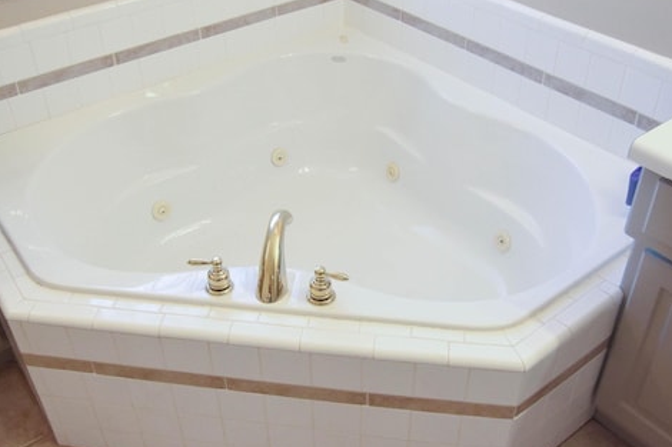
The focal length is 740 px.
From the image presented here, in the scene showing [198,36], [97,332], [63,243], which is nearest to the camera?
[97,332]

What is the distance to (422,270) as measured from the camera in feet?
7.83

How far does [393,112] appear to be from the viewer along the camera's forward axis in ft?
8.68

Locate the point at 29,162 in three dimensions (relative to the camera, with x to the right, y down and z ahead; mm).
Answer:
(-901, -180, 2136)

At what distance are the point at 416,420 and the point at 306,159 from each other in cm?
131

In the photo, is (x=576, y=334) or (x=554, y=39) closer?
(x=576, y=334)

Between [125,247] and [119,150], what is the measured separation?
316 mm

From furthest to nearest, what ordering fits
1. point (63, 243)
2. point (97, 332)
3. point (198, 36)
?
point (198, 36) > point (63, 243) > point (97, 332)

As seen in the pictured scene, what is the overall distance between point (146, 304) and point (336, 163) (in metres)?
1.25

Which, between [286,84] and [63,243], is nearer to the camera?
[63,243]

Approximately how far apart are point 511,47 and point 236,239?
109cm

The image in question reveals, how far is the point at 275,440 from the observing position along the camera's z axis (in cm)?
183

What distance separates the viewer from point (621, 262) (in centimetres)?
180

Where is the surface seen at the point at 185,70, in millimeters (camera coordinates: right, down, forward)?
(-524, -531, 2529)

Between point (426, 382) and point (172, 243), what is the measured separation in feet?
3.86

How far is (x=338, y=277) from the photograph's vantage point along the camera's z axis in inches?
66.6

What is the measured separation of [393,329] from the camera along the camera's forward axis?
163cm

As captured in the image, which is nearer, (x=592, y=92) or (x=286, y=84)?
(x=592, y=92)

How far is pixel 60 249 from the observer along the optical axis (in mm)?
1965

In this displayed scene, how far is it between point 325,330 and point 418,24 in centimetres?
134

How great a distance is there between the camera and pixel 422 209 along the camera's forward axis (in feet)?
8.43

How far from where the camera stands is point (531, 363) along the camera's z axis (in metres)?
1.58

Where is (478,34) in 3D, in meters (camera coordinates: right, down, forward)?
(0.46, -0.60, 2.36)
